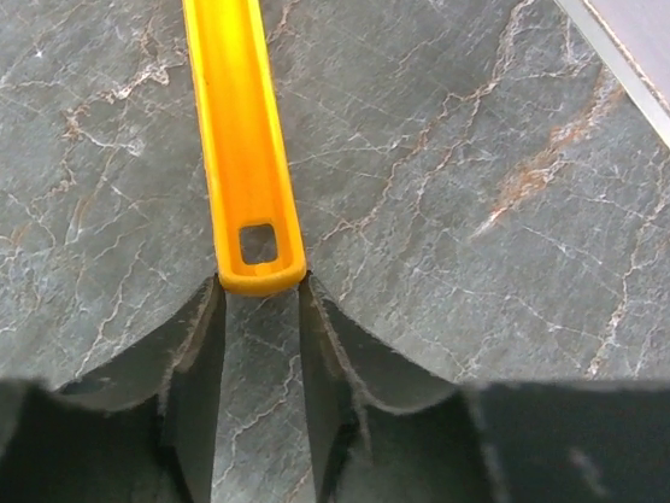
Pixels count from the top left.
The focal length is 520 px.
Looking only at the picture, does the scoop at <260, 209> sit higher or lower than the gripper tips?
The scoop at <260, 209> is higher in the picture.
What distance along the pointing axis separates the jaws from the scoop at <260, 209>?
Around 1.3 cm to go.
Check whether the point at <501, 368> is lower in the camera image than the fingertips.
Yes.
